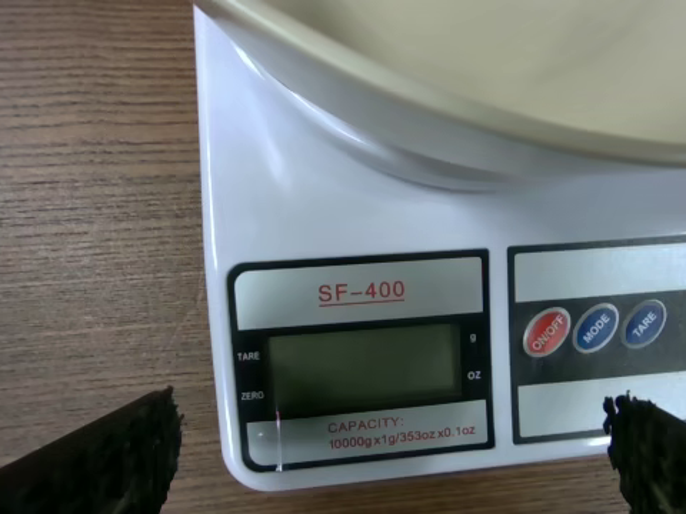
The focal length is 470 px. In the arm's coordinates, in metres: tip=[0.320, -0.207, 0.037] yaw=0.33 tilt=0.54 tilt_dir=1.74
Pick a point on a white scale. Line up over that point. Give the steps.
White scale: at (438, 316)
Going straight down, the gripper lands at: (391, 393)
Offset right in the picture ≈ 0.012 m
Offset up in the picture ≈ 0.021 m
Picture right, in the arm's axes = (cos(yaw), sin(yaw)) = (cos(0.33), sin(0.33)) = (0.946, 0.324)
Picture up, in the arm's axes = (-sin(yaw), cos(yaw)) = (-0.324, 0.946)
Move = offset right · picture right + offset up · picture up = 0.012 · (0.946, 0.324) + 0.021 · (-0.324, 0.946) = (0.005, 0.024) m
Target = tip + move = (0.320, -0.207) + (0.005, 0.024) = (0.325, -0.183) m
Distance to move = √(0.005² + 0.024²) = 0.025 m
Already lined up (within 0.02 m)? 0.025 ≥ 0.02, so no
